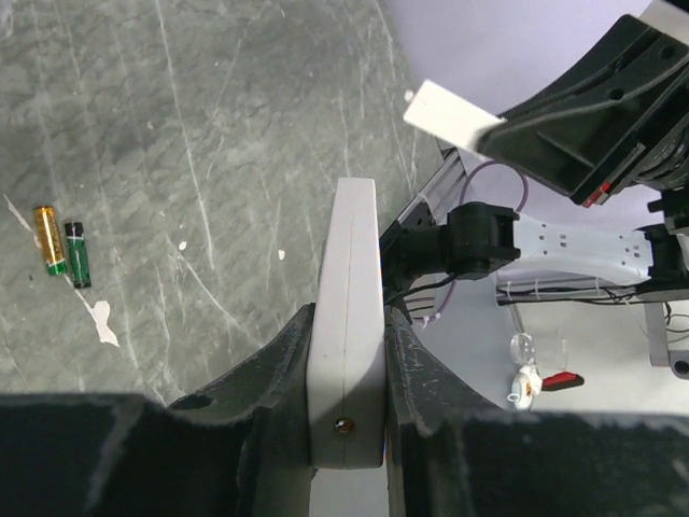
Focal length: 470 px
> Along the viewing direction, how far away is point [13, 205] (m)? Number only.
0.290
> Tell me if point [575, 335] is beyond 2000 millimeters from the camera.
No
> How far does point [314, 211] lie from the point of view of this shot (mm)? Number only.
505
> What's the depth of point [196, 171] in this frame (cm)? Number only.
39.4
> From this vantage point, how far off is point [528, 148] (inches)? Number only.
10.4
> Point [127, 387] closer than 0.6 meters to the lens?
Yes
